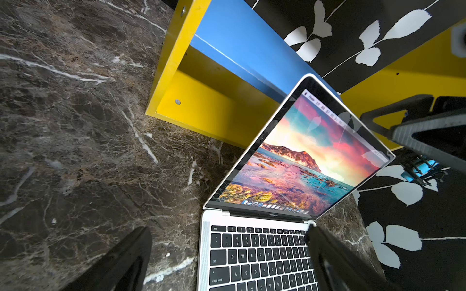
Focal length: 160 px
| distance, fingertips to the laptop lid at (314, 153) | 0.166 meters |
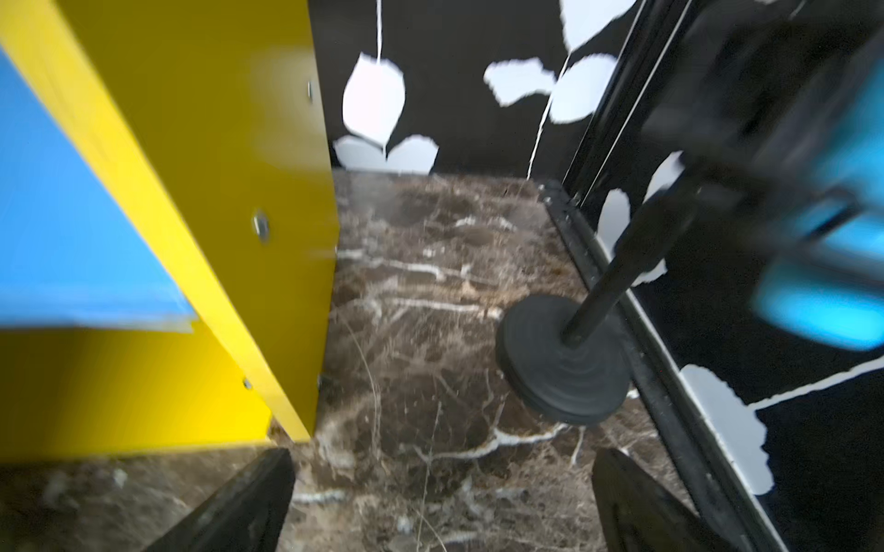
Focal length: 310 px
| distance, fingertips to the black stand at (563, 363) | 0.174 meters |
